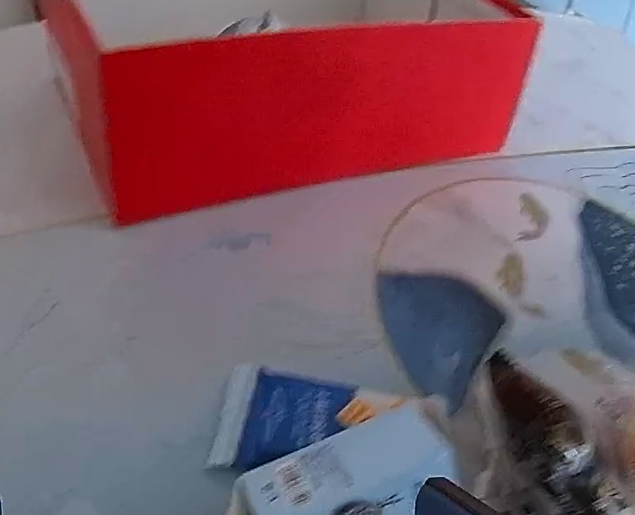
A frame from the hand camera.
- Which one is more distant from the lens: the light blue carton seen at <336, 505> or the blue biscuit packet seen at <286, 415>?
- That's the blue biscuit packet.
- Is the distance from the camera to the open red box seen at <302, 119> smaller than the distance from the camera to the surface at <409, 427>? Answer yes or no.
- no
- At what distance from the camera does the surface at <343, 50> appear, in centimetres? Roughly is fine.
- About 32 cm.
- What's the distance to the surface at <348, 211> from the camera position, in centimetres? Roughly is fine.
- The camera is 38 cm from the surface at <348, 211>.
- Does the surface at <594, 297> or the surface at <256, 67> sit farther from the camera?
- The surface at <594, 297> is the more distant one.
